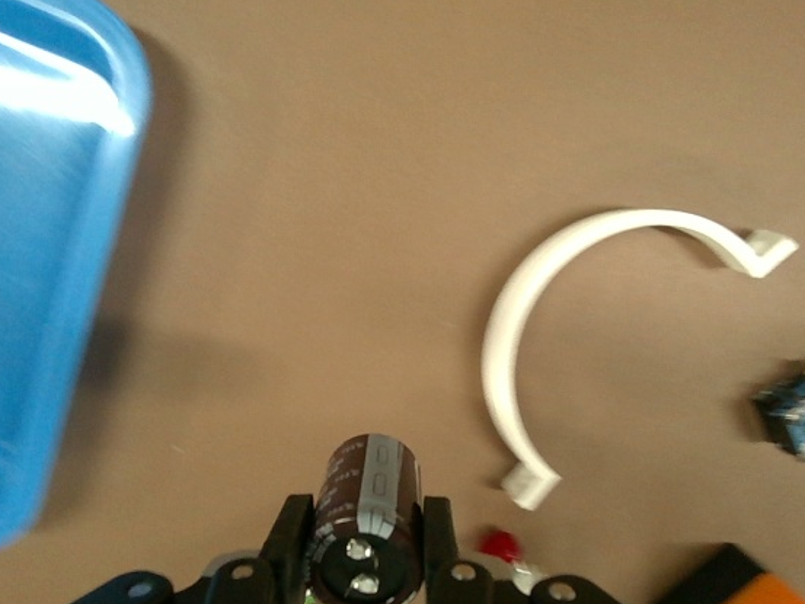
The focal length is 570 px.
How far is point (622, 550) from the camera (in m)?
0.347
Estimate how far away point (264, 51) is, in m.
0.265
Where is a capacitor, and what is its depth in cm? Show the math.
Location: (366, 547)
Edge pixels: (315, 524), (421, 524)
Size in the image = 421 - 315 = 106 px
Real size: about 2.6 cm
Depth = focal length * real size / size in the image = 570 * 2.6 / 106 = 14.0 cm
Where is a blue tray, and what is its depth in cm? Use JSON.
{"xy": [40, 74], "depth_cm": 25.6}
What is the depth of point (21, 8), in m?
0.230
